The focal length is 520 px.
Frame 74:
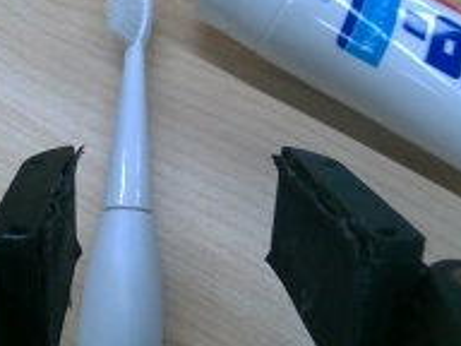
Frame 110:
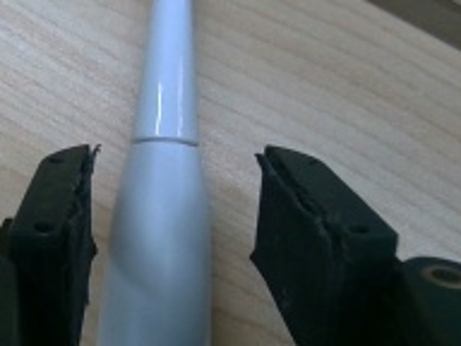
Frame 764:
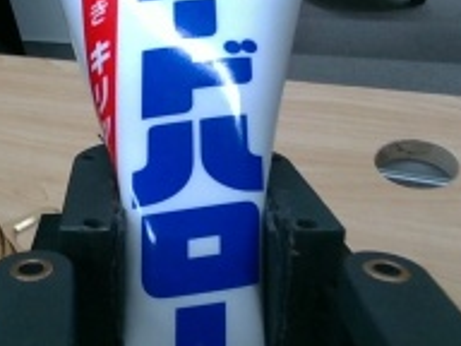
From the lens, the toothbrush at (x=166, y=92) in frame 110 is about 10 centimeters away.
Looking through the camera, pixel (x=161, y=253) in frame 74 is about 17 centimeters away.
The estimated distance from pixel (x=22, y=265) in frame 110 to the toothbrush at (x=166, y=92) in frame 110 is 4 centimeters.
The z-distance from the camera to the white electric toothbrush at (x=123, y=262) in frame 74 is 15 centimeters.
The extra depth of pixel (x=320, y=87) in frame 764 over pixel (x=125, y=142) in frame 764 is 37 centimeters.
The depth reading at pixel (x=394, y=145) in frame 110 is 14 centimeters.
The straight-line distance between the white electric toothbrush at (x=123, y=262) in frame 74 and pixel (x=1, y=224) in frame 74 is 8 centimeters.
